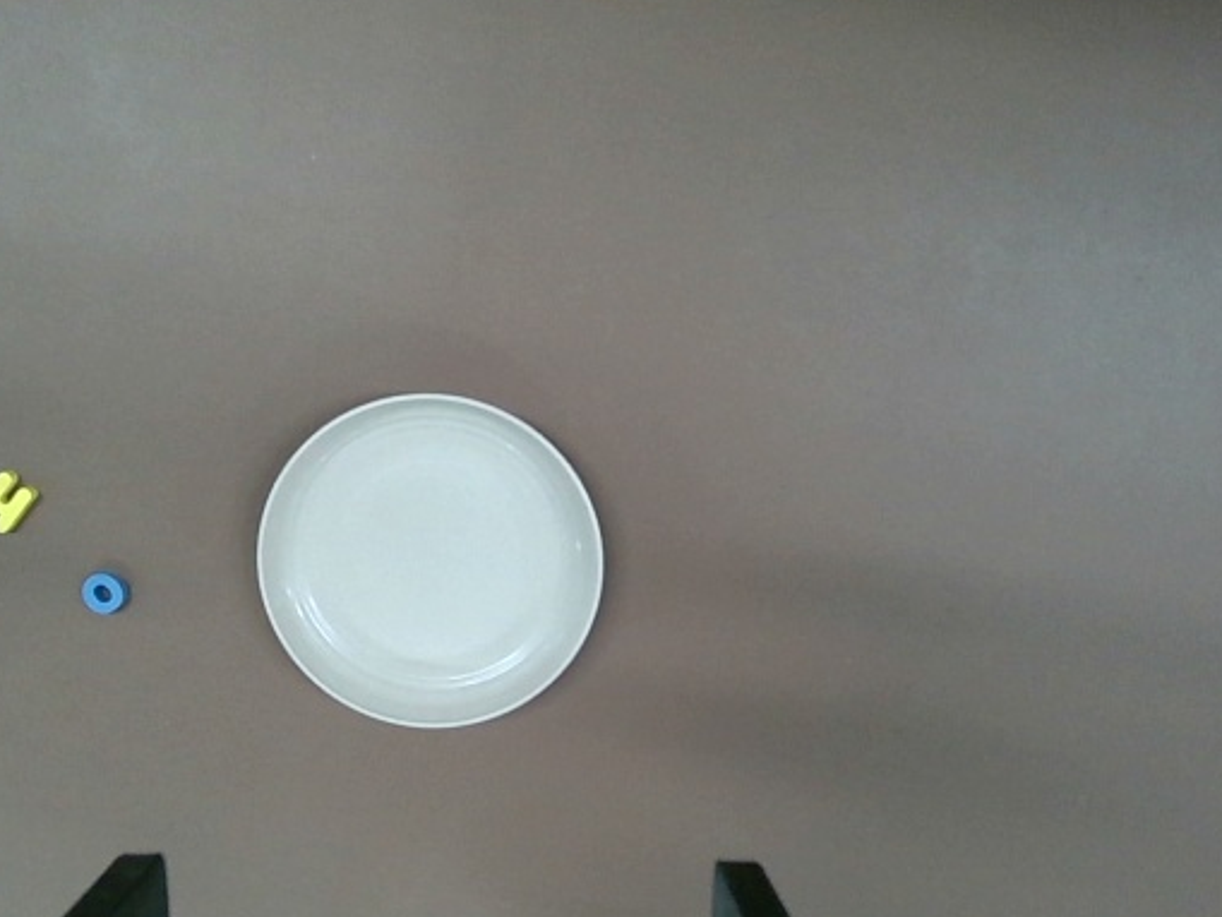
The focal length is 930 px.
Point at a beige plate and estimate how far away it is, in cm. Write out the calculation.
Position in the image: (428, 562)
Endpoints: (258, 561), (603, 561)
Span in the image = 603 - 258 = 345 px
Actual span ≈ 20.0 cm
Distance = focal length * actual span / span in the image = 930 * 20.0 / 345 = 53.9 cm
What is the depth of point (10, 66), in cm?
50.0
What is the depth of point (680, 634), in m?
0.563
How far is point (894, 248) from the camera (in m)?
0.508
